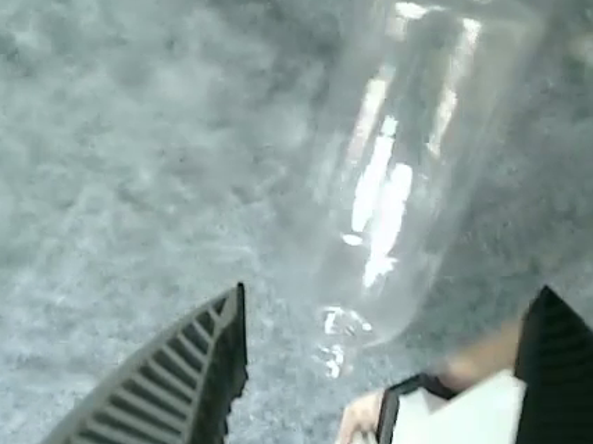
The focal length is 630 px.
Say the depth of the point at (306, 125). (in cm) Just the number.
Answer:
17
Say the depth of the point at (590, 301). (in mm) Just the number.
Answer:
209
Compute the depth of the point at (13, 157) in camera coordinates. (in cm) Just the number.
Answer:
17
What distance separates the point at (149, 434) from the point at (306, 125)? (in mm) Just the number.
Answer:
101
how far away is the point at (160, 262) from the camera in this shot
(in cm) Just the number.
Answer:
19
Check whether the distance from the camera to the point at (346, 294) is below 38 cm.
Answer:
Yes
